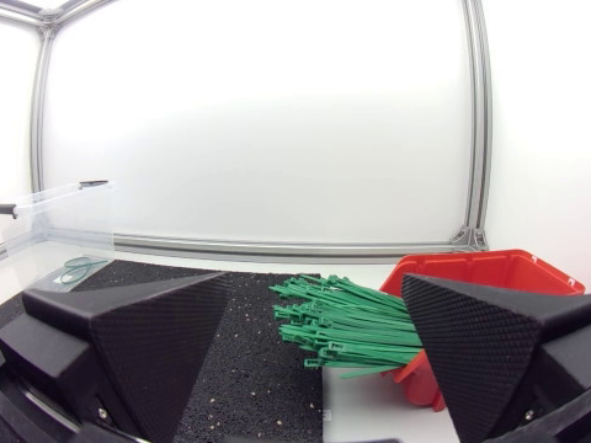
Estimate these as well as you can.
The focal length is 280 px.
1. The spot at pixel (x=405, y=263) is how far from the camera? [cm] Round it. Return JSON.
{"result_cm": 31}
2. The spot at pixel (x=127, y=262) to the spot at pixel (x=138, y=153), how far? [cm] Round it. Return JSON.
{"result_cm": 28}
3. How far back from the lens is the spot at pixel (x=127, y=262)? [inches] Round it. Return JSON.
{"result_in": 22}
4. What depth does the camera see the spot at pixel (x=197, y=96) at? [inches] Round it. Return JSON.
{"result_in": 23}
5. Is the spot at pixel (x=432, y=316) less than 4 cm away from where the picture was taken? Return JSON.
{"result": false}
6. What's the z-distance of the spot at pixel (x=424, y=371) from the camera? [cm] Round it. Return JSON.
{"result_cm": 20}
